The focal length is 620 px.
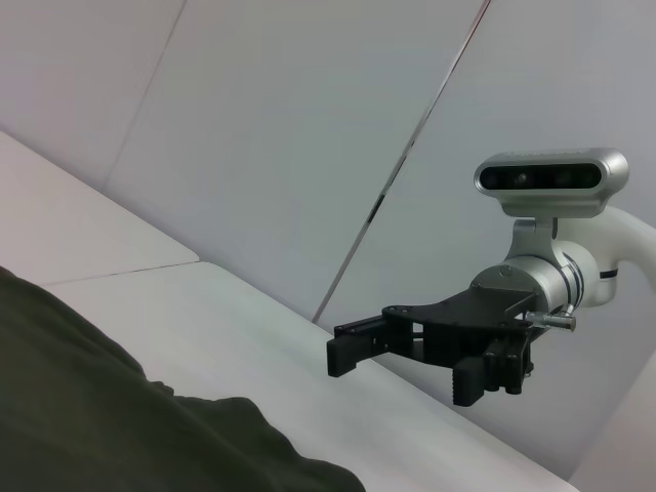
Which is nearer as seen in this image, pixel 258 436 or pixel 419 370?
pixel 258 436

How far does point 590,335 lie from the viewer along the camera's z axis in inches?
28.23

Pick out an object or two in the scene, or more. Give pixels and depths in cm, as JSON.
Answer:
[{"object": "shirt", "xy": [103, 431], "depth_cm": 39.7}]

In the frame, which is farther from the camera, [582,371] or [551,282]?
[582,371]

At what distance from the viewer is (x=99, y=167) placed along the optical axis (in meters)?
0.869

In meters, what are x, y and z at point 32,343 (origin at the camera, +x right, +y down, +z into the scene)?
(-0.205, 0.067, 0.447)

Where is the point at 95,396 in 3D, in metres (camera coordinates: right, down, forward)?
(-0.152, 0.099, 0.425)

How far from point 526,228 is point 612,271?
0.111 metres

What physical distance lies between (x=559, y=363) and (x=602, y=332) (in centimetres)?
5.9

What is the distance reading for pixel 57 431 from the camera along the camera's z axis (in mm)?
379

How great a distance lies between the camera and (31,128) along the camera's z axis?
2.924 ft

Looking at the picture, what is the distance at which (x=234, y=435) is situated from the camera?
465 millimetres

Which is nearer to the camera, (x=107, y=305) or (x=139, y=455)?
(x=139, y=455)

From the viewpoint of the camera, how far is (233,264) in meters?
0.829

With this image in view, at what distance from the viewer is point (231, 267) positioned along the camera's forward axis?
830 millimetres

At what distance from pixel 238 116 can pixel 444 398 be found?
0.442 m

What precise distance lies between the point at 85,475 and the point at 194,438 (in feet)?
0.263

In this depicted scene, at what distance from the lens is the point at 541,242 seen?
1.483 feet
